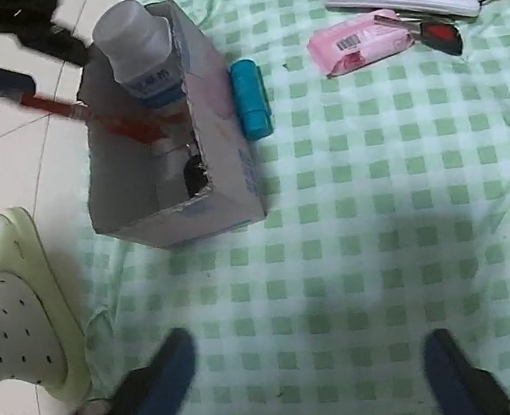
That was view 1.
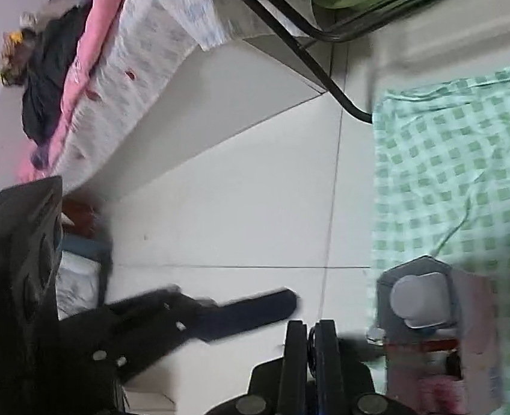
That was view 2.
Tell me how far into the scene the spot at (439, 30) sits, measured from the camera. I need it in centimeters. 53.6 cm
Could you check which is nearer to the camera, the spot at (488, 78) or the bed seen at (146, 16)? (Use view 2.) the spot at (488, 78)
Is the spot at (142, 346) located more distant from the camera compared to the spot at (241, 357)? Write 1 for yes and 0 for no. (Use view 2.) 0
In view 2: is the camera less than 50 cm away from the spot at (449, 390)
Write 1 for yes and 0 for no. 1
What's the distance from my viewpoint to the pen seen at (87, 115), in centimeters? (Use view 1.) 27.3 cm
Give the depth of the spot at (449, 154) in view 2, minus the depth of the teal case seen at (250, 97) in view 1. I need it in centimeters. 13.8 cm
